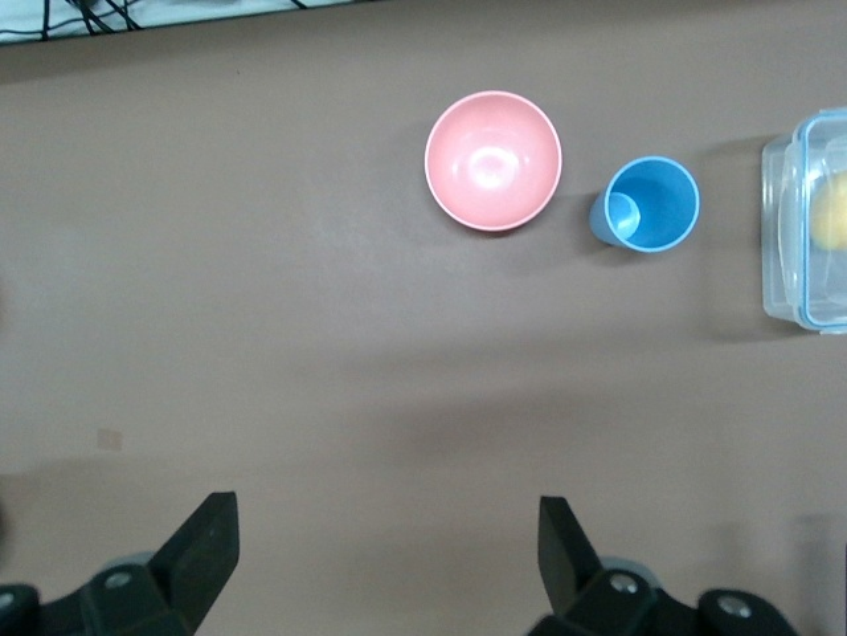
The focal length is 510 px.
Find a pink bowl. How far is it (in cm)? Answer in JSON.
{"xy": [492, 162], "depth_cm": 54.7}
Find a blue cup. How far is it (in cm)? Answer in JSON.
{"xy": [645, 211], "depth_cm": 53.7}
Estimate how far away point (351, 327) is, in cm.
58.1
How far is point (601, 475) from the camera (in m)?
0.580
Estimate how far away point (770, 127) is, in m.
0.543
